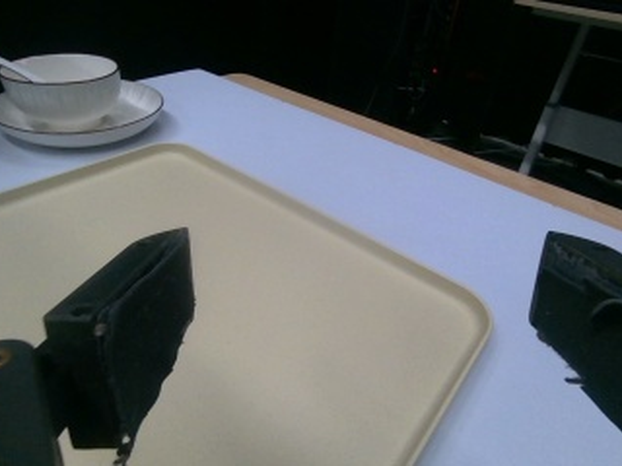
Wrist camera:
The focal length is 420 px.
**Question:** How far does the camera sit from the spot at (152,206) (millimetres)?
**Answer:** 379 mm

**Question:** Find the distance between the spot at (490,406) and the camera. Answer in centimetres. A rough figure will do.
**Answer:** 25 cm

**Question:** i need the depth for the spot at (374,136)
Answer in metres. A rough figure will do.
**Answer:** 0.56 m

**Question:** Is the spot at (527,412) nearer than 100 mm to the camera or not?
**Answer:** nope

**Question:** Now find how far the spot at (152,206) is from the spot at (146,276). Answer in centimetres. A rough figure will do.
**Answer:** 33 cm

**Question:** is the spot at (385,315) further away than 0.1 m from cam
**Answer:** yep

